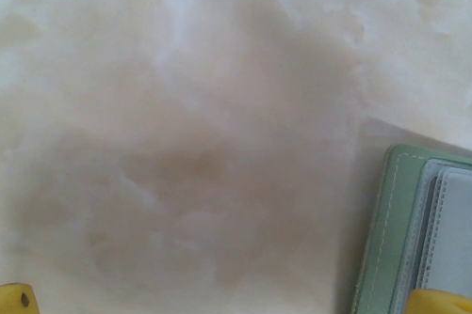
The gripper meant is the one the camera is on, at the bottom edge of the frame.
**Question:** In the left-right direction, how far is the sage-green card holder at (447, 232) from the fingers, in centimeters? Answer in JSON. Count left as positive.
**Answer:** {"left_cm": -7.4}

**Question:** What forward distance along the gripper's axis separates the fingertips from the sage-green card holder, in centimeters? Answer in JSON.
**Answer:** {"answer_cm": 3.0}

